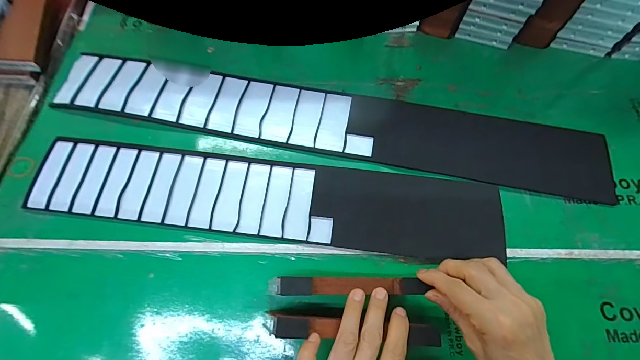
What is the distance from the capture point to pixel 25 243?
1.113ft

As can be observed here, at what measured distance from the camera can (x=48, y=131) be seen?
1.291 ft

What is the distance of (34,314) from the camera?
321mm

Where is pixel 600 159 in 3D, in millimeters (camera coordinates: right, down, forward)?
(358, -26, 379)

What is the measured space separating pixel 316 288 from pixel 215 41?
402 mm

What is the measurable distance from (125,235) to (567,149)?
557mm

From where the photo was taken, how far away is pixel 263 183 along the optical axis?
1.203ft

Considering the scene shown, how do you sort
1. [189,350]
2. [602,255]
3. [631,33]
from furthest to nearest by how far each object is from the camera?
1. [631,33]
2. [602,255]
3. [189,350]

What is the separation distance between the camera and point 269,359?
301 millimetres

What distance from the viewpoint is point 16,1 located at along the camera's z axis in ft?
1.453

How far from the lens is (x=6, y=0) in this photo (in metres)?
0.451

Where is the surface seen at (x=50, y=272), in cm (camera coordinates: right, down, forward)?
(-29.6, 10.2, 32.6)

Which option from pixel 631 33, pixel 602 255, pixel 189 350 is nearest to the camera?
pixel 189 350

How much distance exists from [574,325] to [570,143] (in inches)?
8.84

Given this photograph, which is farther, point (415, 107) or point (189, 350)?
point (415, 107)

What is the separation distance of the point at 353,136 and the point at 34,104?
17.40 inches

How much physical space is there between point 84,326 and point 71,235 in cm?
10.4

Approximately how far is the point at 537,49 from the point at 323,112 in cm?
35.1

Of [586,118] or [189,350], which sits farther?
[586,118]

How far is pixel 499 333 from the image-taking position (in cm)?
21.8

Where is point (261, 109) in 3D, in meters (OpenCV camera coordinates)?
(-0.080, -0.097, 0.407)

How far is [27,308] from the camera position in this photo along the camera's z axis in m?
0.321
